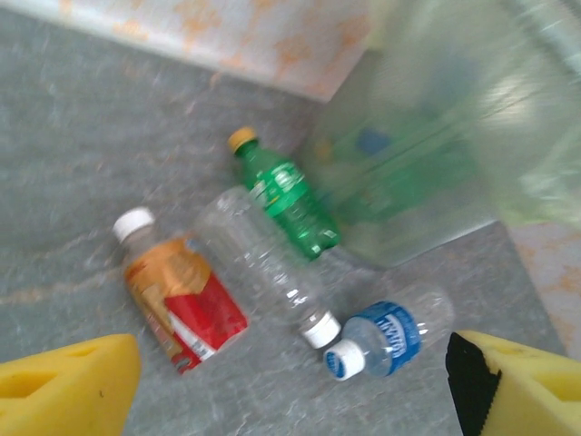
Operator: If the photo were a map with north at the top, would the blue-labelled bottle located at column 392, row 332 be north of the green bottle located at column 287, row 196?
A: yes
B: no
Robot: B: no
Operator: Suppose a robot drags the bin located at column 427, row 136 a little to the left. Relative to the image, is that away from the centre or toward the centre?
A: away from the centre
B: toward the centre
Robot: B: toward the centre
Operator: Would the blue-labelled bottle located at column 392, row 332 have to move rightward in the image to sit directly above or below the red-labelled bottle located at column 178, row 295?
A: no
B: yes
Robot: A: no
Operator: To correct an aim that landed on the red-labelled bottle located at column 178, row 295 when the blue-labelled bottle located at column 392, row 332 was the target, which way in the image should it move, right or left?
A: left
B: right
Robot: B: right
